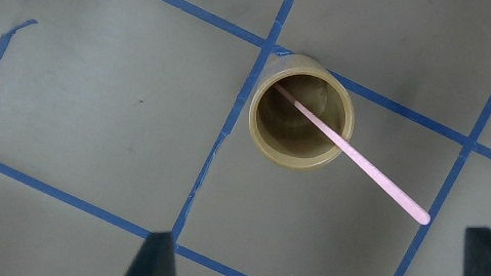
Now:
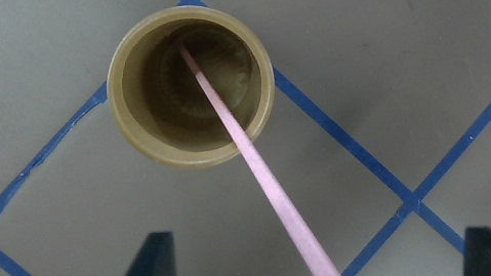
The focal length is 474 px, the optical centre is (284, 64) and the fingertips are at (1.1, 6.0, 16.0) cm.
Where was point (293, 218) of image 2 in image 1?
[386, 182]
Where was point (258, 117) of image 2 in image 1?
[347, 125]
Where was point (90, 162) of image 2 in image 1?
[233, 176]
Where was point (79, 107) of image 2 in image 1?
[215, 140]
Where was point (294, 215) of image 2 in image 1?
[386, 180]
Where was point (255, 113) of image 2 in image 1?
[344, 122]
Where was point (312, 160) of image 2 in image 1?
[386, 135]
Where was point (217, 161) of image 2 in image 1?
[329, 160]
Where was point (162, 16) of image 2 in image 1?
[270, 81]
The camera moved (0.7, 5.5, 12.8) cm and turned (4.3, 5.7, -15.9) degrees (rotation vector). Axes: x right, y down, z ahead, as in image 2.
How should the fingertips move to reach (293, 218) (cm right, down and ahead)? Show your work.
Same point in image 1: (386, 182)
Lens distortion: small, but the parallax is too slight for a reliable depth
Estimated depth: about 18.6 cm
Right of the camera = (x - centre x) * depth / focal length = (293 - 284) * 18.6 / 474 = 0.4 cm
Down from the camera = (y - centre y) * depth / focal length = (218 - 64) * 18.6 / 474 = 6.0 cm
From the fingertips = (right, down, depth) - fingertips = (0.4, 6.0, 18.6) - (1.1, 6.0, 16.0) = (-0.7, 0.0, 2.6) cm
Between the fingers? no
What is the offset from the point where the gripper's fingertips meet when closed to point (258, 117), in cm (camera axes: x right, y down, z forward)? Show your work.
Same point in image 1: (347, 125)
Lens distortion: small
Without the rotation = (347, 125) rotated by (-4.3, -5.7, 15.9) degrees = (276, 169)
Disparity in y = 169 - 117 = 52 px
Pixels from centre = 169 - 64 = 105 px
Depth = (focal length * move down - pixels from centre * move ahead) / disparity = (474 * 5.5 - 105 * 12.8) / 52 = (2607 - 1344) / 52 = 1263 / 52 = 24.3 cm
Right of the camera = (x - centre x) * depth / focal length = (258 - 284) * 24.3 / 474 = -1.3 cm
Down from the camera = (y - centre y) * depth / focal length = (117 - 64) * 24.3 / 474 = 2.7 cm
From the fingertips = (right, down, depth) - fingertips = (-1.3, 2.7, 24.3) - (1.1, 6.0, 16.0) = (-2.4, -3.3, 8.3) cm
Between the fingers? no
